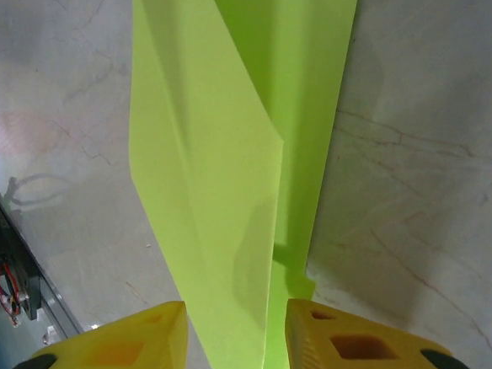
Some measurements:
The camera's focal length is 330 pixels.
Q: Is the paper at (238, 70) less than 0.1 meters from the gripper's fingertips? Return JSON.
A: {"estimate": true}
